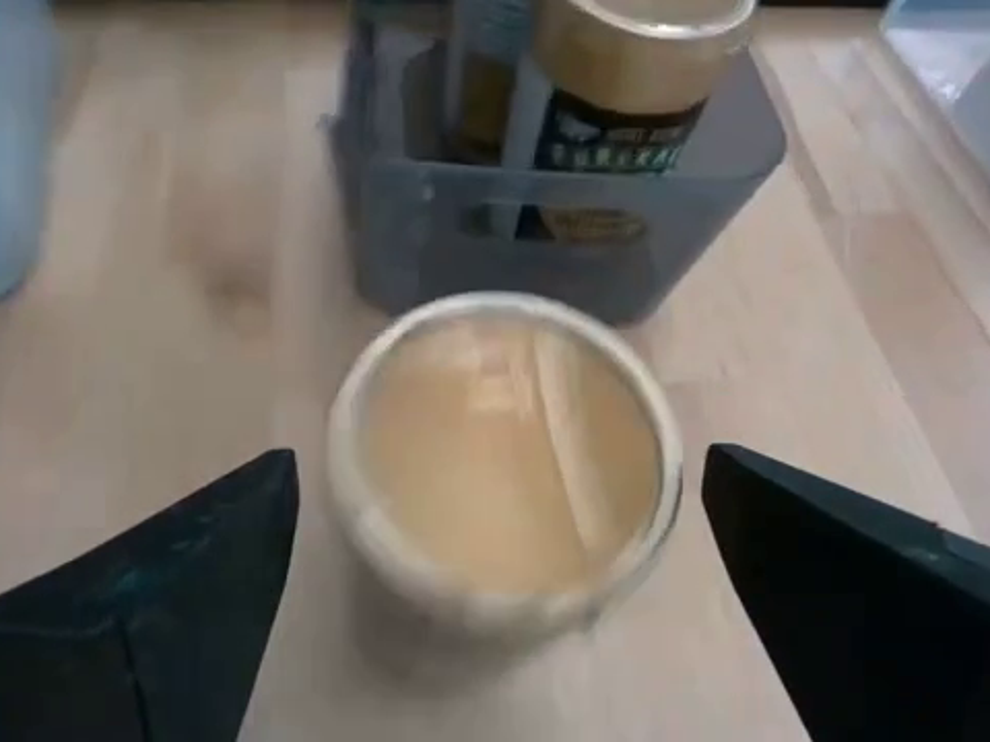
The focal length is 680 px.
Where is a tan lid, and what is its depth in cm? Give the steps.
Position in the image: (634, 54)
Edges: (535, 56), (731, 56)
Apparent size = 731 - 535 = 196 px
Actual size: about 5.1 cm
Distance = focal length * actual size / apparent size = 680 * 5.1 / 196 = 17.7 cm
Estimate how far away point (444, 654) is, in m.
0.189
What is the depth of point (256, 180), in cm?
29.0
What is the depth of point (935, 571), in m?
0.066
